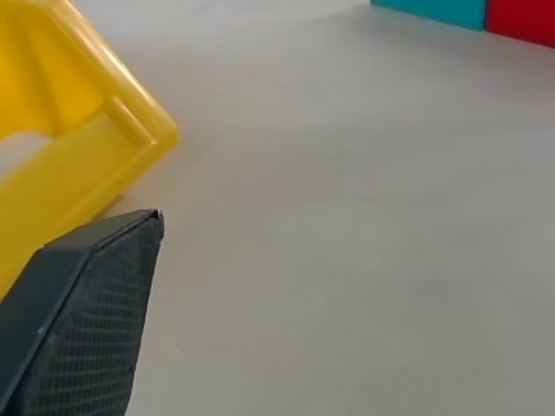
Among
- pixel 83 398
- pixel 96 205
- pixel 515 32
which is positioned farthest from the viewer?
pixel 515 32

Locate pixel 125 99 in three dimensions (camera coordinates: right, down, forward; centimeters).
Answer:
(-5.5, -4.0, 23.0)

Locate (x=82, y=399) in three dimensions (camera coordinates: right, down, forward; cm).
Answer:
(-2.2, 2.1, 7.0)

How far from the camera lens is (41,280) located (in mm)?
74

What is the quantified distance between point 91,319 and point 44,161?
5.80 inches

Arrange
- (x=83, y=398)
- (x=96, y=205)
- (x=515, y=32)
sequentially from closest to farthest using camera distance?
(x=83, y=398) < (x=96, y=205) < (x=515, y=32)

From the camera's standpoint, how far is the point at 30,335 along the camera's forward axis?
0.065m

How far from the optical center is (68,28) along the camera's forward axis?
23.3cm

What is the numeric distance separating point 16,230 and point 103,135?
1.83 inches

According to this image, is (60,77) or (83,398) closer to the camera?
(83,398)

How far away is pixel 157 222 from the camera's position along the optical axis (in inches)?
4.02

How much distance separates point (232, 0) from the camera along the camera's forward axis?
40.6cm

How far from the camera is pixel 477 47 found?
324mm

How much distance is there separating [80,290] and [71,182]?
147 mm

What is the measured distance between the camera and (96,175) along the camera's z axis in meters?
0.217

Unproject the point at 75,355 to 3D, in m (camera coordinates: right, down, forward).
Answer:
(-0.022, 0.016, 0.069)

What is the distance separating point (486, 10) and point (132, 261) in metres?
0.294

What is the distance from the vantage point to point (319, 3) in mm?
388

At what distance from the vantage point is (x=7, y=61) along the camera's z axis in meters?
0.263

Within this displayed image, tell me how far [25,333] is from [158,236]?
0.124ft

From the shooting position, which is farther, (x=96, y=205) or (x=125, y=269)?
(x=96, y=205)

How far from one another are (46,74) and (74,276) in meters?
0.201

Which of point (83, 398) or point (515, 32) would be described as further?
point (515, 32)
